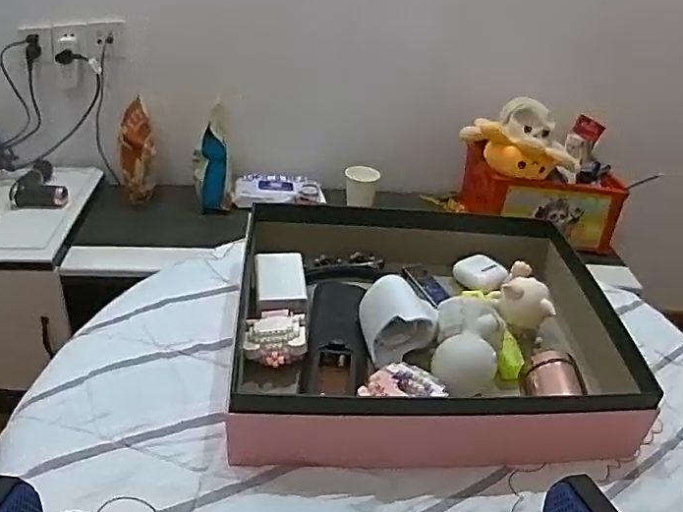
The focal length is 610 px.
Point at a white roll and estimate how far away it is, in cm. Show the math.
Position in the image: (394, 323)
Opposite edges: (383, 277), (410, 351)
Span in pixels = √((410 - 383)² + (351 - 277)²) = 79 px
True span ≈ 5.6 cm
Depth = focal length · true span / span in pixels = 610 · 5.6 / 79 = 43.2 cm
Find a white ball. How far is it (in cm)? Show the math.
Position in the image: (463, 365)
Opposite edges: (430, 365), (496, 365)
Span in pixels = 496 - 430 = 66 px
True span ≈ 4.5 cm
Depth = focal length · true span / span in pixels = 610 · 4.5 / 66 = 41.6 cm
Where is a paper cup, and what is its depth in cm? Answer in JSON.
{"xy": [360, 186], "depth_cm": 125.7}
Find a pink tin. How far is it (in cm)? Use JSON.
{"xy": [554, 382], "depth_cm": 37.0}
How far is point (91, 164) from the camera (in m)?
1.364
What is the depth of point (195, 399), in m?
0.406
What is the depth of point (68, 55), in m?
1.174
